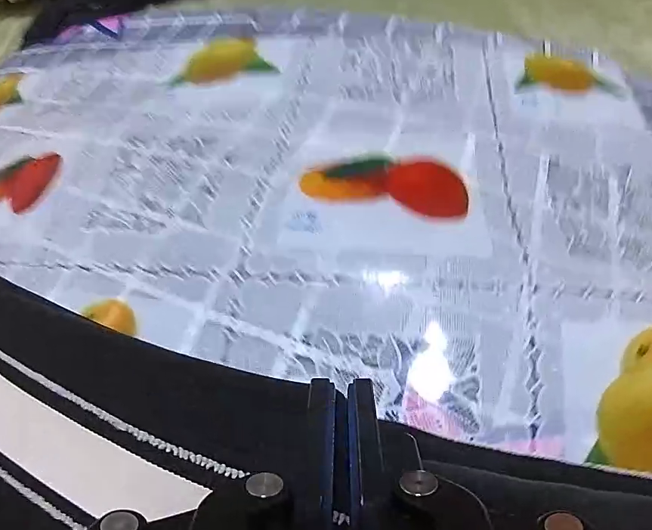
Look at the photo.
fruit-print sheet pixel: 408,212
